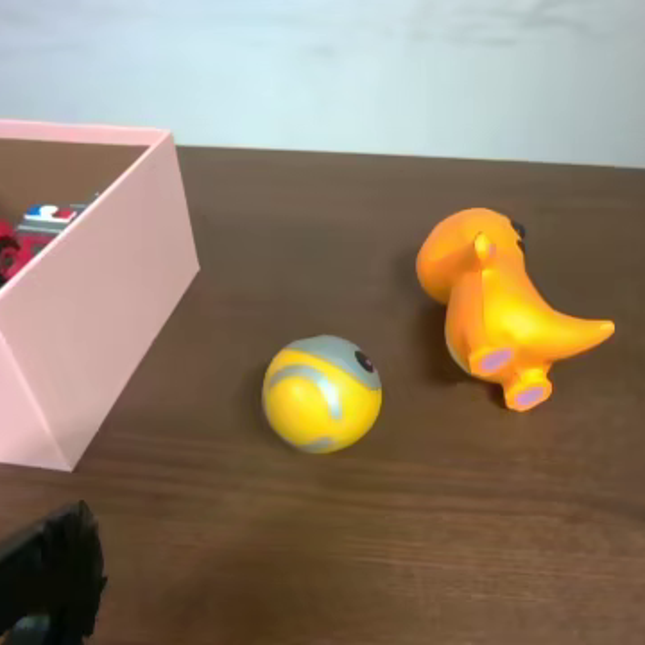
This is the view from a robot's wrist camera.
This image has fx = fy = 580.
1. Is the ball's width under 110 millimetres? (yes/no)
yes
